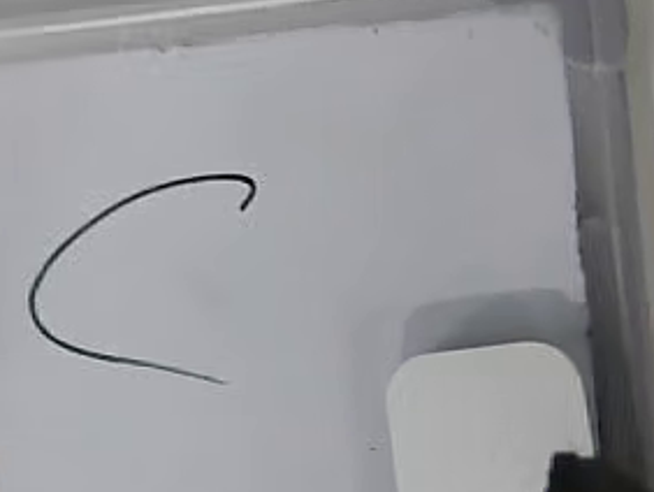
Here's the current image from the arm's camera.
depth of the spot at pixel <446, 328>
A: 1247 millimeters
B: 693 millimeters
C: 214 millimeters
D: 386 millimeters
D
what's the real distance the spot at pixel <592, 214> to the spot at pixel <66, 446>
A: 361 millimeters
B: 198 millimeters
B
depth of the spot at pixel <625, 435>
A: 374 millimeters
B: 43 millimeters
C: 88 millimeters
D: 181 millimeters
A
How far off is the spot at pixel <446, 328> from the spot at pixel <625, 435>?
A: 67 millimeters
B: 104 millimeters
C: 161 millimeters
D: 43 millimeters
A
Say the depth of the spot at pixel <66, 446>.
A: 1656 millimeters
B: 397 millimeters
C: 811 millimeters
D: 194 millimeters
B
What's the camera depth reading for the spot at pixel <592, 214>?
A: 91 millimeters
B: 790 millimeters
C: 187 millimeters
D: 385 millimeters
D
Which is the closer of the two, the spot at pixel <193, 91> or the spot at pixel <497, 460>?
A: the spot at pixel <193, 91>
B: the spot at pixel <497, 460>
B
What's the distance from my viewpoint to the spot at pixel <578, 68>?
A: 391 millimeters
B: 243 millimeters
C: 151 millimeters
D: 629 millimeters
A
